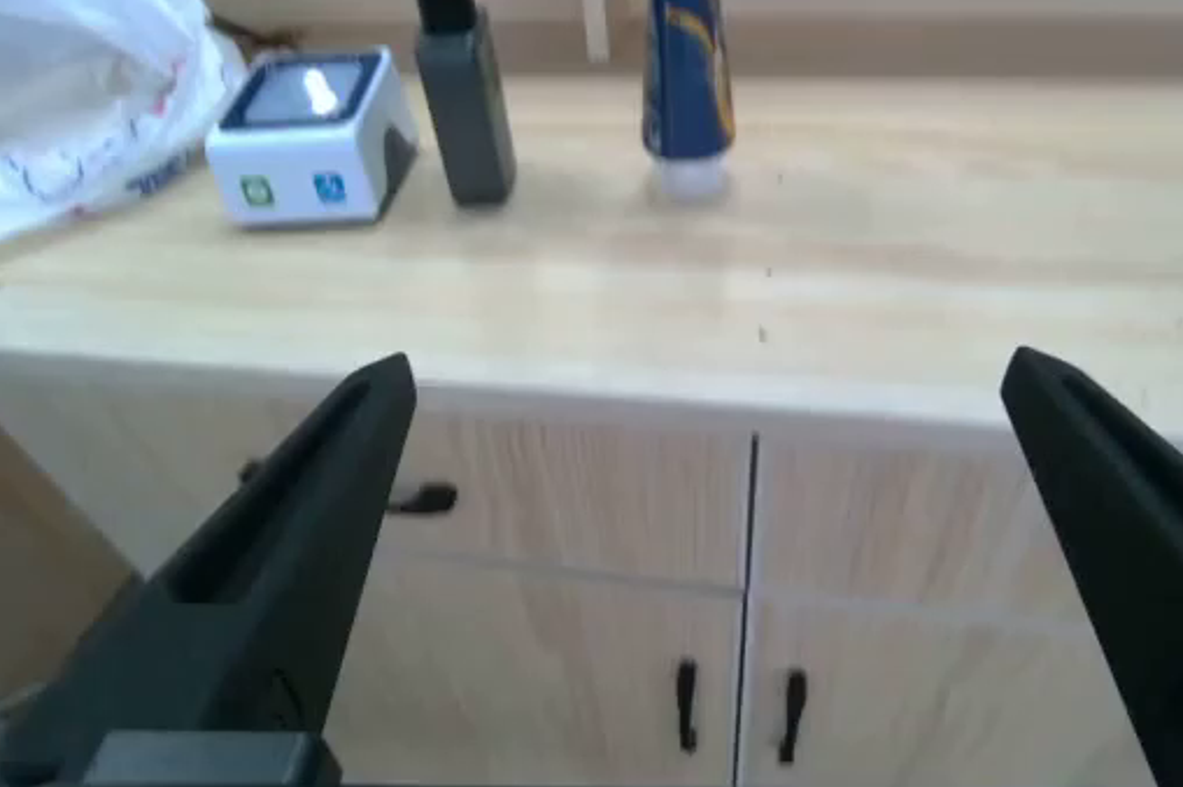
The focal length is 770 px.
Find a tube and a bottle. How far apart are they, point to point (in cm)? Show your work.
Tube: pixel (685, 82), depth ≈ 40.9 cm
Bottle: pixel (464, 117), depth ≈ 44.2 cm
Difference across the image ≈ 12.6 cm
Depth difference = 44.2 − 40.9 = 3.3 cm
Distance = √(difference across the image² + depth difference²) = √(12.6² + 3.3²) = 13.0 cm
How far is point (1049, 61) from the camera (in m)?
0.574
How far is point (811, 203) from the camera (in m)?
0.467
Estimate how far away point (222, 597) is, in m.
0.080
